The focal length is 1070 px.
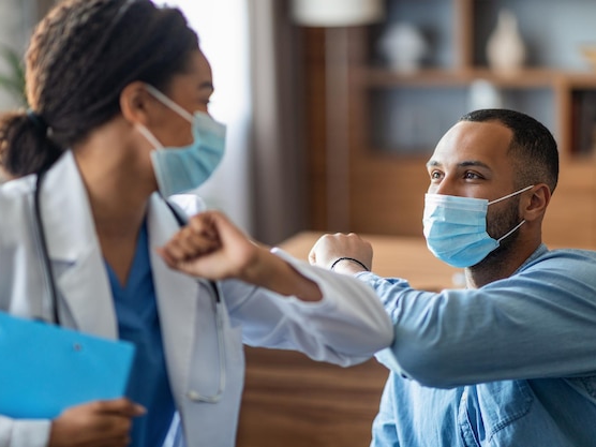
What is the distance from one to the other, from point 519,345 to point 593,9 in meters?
4.08

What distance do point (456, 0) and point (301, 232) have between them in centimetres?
141

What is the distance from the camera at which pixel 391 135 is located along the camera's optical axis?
5725mm

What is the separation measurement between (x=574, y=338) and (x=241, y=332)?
49 cm

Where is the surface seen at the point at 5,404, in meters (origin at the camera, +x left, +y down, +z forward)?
(0.34, 0.21, 1.26)

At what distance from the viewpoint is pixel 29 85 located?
139cm

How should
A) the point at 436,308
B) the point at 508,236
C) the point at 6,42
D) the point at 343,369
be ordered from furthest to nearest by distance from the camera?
the point at 6,42 → the point at 343,369 → the point at 508,236 → the point at 436,308

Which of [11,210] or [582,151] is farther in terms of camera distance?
[582,151]

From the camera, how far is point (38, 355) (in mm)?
1234

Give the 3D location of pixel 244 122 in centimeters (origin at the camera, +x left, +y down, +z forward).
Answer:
(25, -47, 502)

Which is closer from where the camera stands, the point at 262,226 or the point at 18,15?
the point at 18,15

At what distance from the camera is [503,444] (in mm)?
1676

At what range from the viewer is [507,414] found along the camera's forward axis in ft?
5.50

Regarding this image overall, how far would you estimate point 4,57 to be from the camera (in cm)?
345

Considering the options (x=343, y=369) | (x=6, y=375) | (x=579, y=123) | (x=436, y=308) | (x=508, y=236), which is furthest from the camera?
(x=579, y=123)

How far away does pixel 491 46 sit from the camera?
5.27 metres

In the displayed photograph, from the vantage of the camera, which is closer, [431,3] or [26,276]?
[26,276]

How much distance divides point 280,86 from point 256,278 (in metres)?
3.85

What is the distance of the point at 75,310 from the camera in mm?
1312

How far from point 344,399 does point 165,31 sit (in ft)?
5.09

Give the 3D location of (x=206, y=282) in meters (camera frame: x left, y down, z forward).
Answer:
(0.12, 0.08, 1.45)

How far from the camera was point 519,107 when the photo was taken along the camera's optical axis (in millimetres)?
5474

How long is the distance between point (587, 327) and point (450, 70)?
3.83 m
